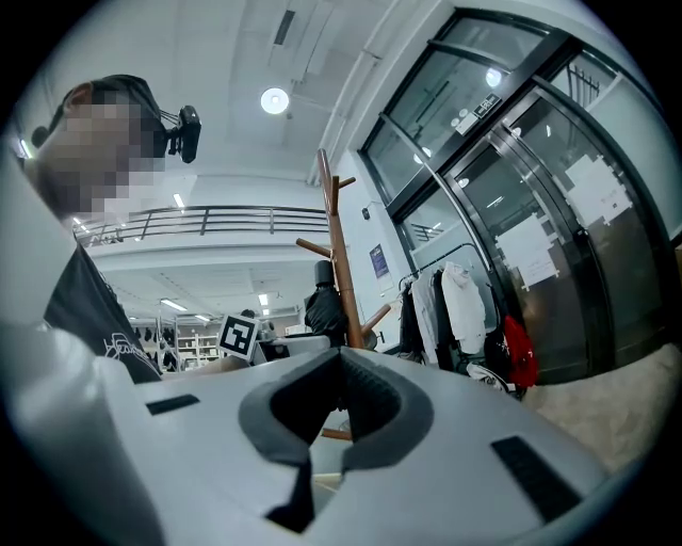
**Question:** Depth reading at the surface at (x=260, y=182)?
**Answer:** ~3.10 m.

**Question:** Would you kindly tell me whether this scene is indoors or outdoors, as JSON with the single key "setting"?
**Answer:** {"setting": "indoors"}

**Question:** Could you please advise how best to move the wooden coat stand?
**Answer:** Hold it firmly by its main upright post rather than by a peg, and keep it upright so that it doesn't tip.

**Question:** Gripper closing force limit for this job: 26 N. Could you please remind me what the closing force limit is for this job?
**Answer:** The closing force limit for this job is 26 N.

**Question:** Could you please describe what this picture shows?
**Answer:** This fisheye view looks past a pale gripper with dark jaws at a person in a dark cap with a blurred face, a brown wooden coat stand, clothes on a rail and large glass doors.

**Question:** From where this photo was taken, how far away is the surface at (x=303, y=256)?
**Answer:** ~2.62 m.

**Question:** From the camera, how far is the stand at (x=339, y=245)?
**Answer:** ~0.35 m.

